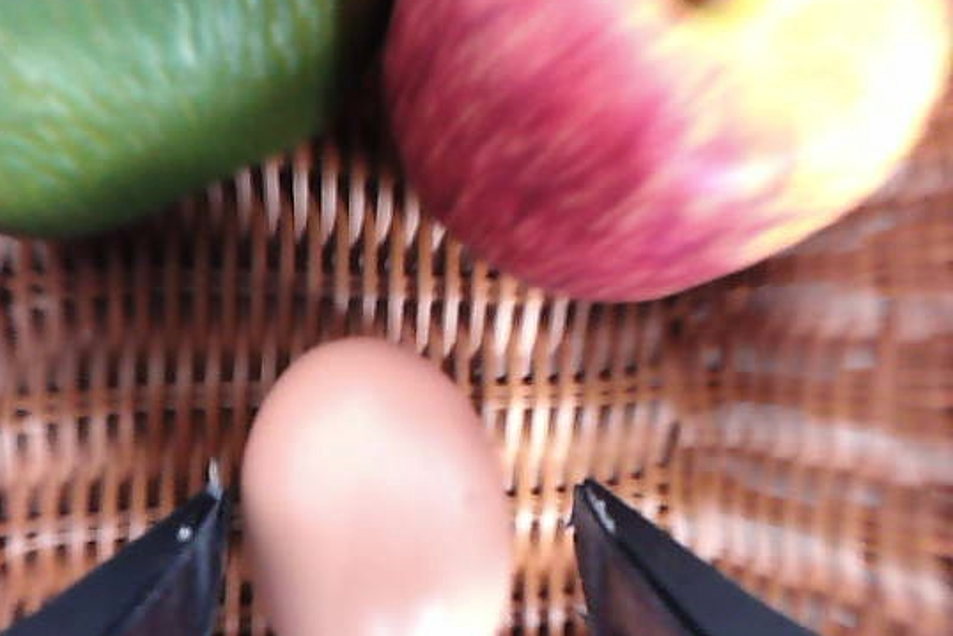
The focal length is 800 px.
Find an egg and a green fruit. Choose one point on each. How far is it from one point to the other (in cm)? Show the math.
Egg: pixel (372, 491), depth ≈ 11.8 cm
Green fruit: pixel (61, 59), depth ≈ 9.6 cm
Difference across the image ≈ 6.7 cm
Depth difference = 11.8 - 9.6 = 2.2 cm
Total distance = sqrt(difference across the image^2 + depth difference^2) = sqrt(6.7^2 + 2.2^2) = 7.1 cm
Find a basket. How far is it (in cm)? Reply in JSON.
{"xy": [29, 395], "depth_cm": 14.7}
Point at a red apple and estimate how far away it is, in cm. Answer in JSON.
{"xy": [647, 85], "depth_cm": 8.6}
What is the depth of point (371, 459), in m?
0.118
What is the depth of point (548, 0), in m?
0.086
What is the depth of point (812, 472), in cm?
13.5
